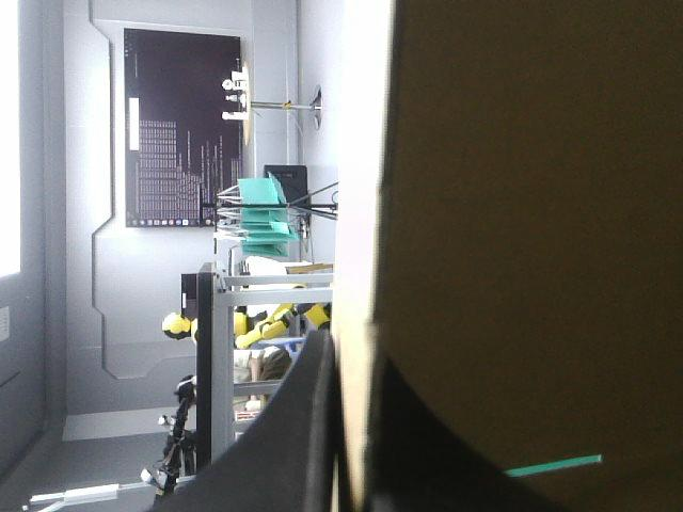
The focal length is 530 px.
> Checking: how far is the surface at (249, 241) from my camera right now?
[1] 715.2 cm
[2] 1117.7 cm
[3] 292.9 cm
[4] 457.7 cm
[4]
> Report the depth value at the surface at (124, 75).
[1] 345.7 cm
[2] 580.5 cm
[2]
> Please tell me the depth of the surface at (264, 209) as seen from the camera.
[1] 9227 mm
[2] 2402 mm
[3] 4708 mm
[3]
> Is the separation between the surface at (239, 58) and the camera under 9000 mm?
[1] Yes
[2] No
[1]
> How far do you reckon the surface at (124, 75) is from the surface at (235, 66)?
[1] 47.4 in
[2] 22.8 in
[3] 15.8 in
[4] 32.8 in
[1]
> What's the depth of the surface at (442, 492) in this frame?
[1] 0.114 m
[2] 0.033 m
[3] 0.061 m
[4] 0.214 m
[3]
